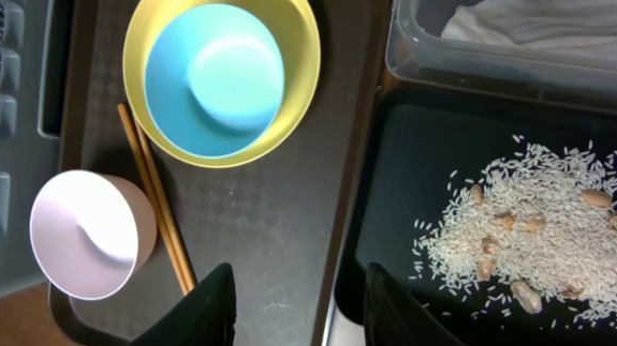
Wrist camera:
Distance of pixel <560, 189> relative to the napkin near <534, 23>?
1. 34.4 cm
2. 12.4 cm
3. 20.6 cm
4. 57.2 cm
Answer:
2
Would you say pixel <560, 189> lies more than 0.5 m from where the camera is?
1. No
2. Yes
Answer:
1
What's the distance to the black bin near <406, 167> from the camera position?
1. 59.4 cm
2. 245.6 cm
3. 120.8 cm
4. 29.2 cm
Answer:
4
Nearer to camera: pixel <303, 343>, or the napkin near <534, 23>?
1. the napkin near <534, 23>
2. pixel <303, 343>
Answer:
1
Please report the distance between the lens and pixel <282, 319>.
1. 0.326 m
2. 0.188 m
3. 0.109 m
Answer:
1
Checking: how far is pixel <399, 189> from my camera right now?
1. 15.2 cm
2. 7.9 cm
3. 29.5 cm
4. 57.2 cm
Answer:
3
